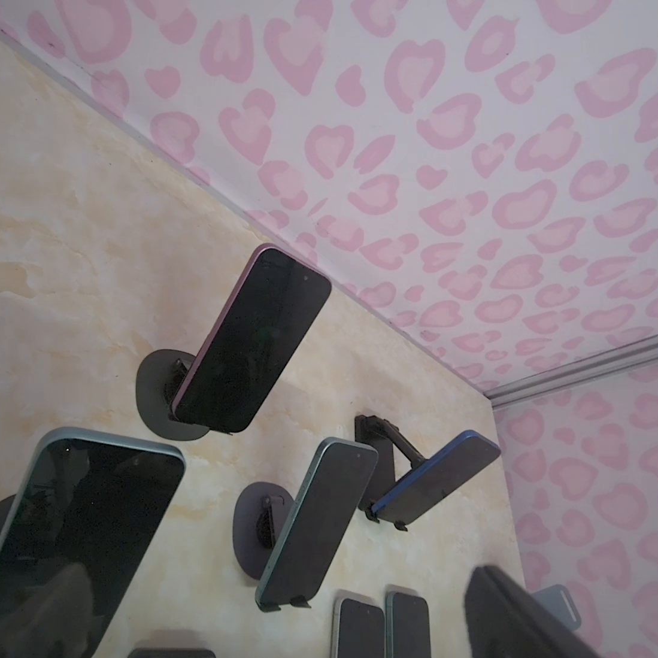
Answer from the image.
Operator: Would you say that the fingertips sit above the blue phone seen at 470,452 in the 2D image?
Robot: No
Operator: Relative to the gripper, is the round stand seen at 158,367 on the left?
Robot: Yes
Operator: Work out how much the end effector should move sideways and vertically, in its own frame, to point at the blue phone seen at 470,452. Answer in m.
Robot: Right 0.21 meters, down 0.19 meters
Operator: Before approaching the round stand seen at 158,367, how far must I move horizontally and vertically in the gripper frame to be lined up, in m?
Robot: Left 0.11 meters, down 0.09 meters
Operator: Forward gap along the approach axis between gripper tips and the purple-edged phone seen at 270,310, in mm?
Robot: ~217 millimeters
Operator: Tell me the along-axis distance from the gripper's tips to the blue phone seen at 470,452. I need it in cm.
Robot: ~27 centimeters
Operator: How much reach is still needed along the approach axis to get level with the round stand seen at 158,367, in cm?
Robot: ~27 centimeters
